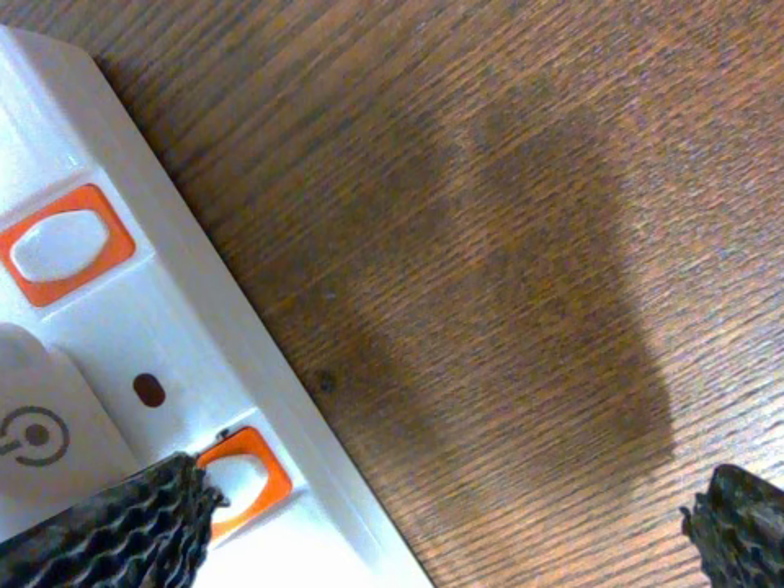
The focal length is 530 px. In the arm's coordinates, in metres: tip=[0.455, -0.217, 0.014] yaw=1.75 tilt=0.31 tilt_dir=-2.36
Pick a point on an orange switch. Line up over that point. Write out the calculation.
Orange switch: at (240, 463)
Going straight down, the gripper lands at: (474, 431)
Offset right in the image ≈ -0.042 m
Offset up in the image ≈ 0.000 m
Image right, in the arm's axes = (cos(yaw), sin(yaw)) = (cos(1.75), sin(1.75)) = (-0.178, 0.984)
Image up, in the arm's axes = (-sin(yaw), cos(yaw)) = (-0.984, -0.178)
Move = offset right × image right + offset up × image up = -0.042 × (-0.178, 0.984) + 0.000 × (-0.984, -0.178) = (0.007, -0.041) m
Goal = tip + move = (0.455, -0.217) + (0.007, -0.041) = (0.462, -0.258) m
Distance to move = √(0.007² + (-0.041)²) = 0.042 m
Lined up already (within 0.02 m)? 0.042 ≥ 0.02, so no
